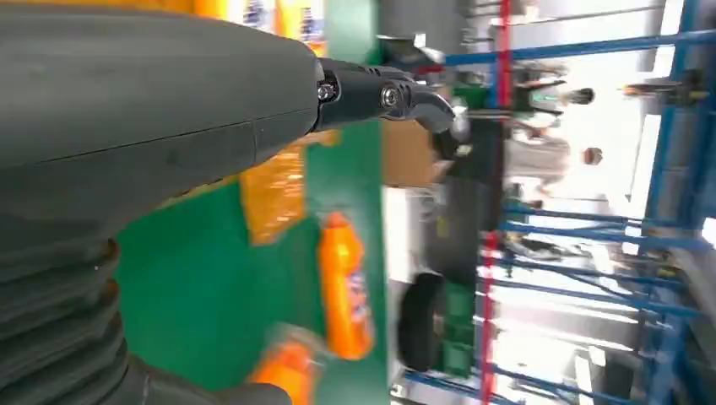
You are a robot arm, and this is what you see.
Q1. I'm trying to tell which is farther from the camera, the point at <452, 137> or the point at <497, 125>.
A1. The point at <497, 125>.

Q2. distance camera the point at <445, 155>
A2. 76.1cm.

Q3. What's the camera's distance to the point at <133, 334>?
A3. 34.2cm.

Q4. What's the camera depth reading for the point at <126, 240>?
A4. 32.7cm.

